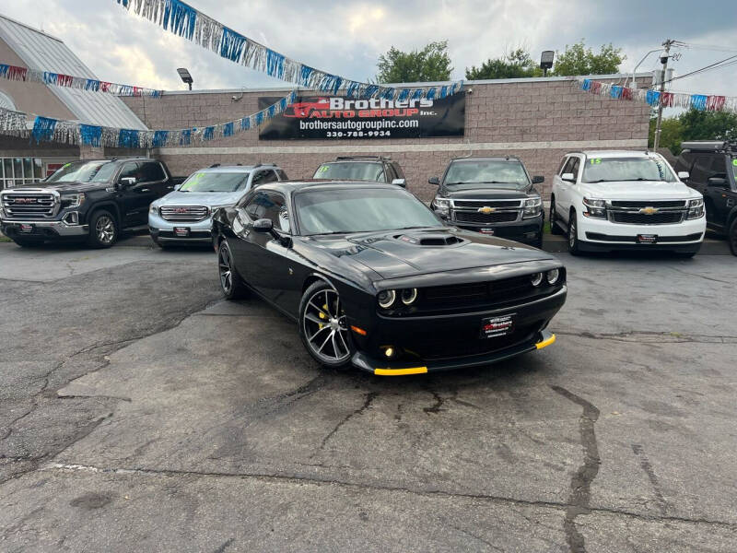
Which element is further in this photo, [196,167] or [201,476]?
[196,167]

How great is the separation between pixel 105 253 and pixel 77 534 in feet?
31.6

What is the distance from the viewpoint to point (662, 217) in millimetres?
9508

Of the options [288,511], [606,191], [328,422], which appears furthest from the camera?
[606,191]

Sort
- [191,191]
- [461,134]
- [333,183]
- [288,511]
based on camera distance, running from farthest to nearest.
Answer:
[461,134]
[191,191]
[333,183]
[288,511]

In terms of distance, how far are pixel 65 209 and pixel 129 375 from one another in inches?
318

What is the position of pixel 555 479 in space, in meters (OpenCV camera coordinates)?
(0.98, 1.06, 2.99)

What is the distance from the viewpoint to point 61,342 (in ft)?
18.0

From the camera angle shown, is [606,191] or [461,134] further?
[461,134]

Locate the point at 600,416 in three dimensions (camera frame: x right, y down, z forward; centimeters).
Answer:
(153, 92, 376)

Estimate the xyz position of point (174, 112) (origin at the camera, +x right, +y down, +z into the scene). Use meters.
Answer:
(-6.30, -5.32, 18.55)

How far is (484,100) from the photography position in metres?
16.8

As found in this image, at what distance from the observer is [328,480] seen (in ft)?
9.88

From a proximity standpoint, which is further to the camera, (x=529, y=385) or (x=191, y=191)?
(x=191, y=191)

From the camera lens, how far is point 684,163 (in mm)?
13047

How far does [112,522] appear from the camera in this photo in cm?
267

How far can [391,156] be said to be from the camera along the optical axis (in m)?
17.5

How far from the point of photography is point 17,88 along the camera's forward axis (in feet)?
52.5

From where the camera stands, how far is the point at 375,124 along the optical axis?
1742 centimetres

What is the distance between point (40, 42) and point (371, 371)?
18952 mm

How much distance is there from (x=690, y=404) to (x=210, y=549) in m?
3.29

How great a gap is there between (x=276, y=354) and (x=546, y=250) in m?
7.65

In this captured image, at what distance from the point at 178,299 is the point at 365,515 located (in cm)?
525
